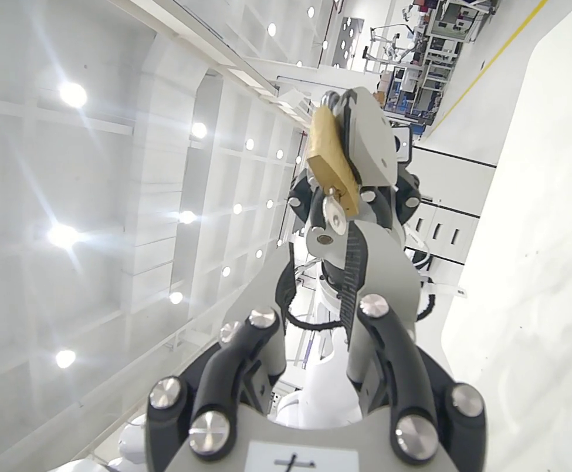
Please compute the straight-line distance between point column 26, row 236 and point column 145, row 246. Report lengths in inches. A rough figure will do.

About 62 in

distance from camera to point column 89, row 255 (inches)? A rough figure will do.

About 148 in

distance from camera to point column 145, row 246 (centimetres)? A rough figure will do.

About 437 cm

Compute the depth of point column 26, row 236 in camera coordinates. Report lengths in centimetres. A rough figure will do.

About 293 cm

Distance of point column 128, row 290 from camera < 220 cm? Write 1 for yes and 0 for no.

0

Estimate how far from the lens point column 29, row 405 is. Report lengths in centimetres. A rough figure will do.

About 332 cm

